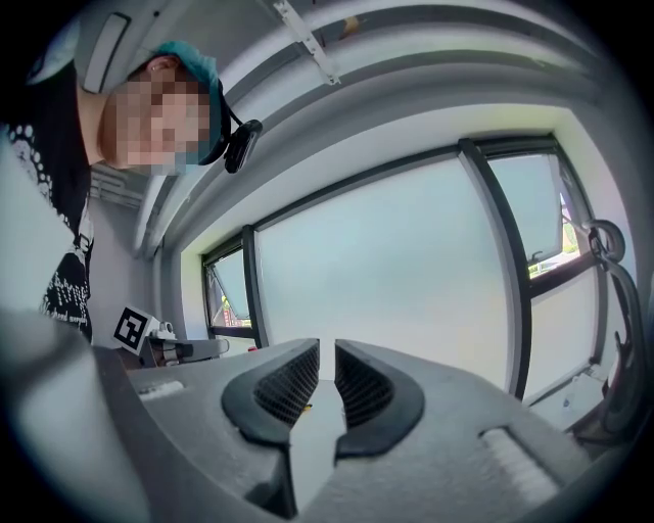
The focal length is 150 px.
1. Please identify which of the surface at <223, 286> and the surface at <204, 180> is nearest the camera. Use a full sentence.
Between the surface at <223, 286> and the surface at <204, 180>, the lens is nearest to the surface at <204, 180>.
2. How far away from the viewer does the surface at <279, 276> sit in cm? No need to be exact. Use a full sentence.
From the lens, the surface at <279, 276> is about 115 centimeters away.
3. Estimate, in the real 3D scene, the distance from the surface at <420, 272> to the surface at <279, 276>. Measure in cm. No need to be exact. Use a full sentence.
The distance from the surface at <420, 272> to the surface at <279, 276> is 95 centimeters.
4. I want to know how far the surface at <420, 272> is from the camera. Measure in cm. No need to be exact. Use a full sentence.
The z-distance from the camera to the surface at <420, 272> is 77 centimeters.
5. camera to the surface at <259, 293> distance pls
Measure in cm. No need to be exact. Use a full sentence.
From the lens, the surface at <259, 293> is about 115 centimeters away.
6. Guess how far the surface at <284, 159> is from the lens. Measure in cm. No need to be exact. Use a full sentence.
The camera is separated from the surface at <284, 159> by 75 centimeters.
